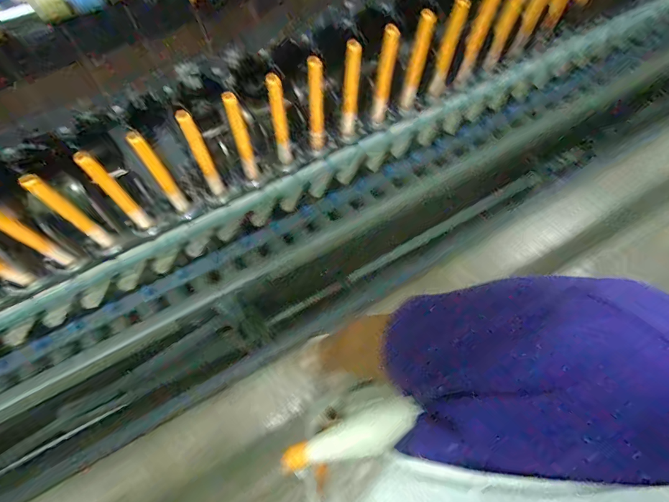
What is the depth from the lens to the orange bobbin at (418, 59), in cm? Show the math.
Edge pixels: (430, 9), (404, 110)
Real size across the line of sight: about 18.6 cm
Size in pixels = sqrt((430 - 404)^2 + (110 - 9)^2) = 104 px
Focal length: about 390 px
Distance = focal length * real size / size in pixels = 390 * 18.6 / 104 = 69.8 cm
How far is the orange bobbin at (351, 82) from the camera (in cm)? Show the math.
Edge pixels: (354, 39), (348, 137)
Real size across the line of sight: about 17.2 cm
Size in pixels = sqrt((354 - 348)^2 + (137 - 39)^2) = 98 px
Distance = focal length * real size / size in pixels = 390 * 17.2 / 98 = 68.4 cm
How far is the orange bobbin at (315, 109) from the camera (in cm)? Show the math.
Edge pixels: (315, 55), (317, 151)
Real size across the line of sight: about 16.4 cm
Size in pixels = sqrt((317 - 315)^2 + (151 - 55)^2) = 96 px
Distance = focal length * real size / size in pixels = 390 * 16.4 / 96 = 66.6 cm
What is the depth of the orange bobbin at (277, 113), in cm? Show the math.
Edge pixels: (271, 72), (287, 165)
Real size across the line of sight: about 15.6 cm
Size in pixels = sqrt((287 - 271)^2 + (165 - 72)^2) = 94 px
Distance = focal length * real size / size in pixels = 390 * 15.6 / 94 = 64.7 cm
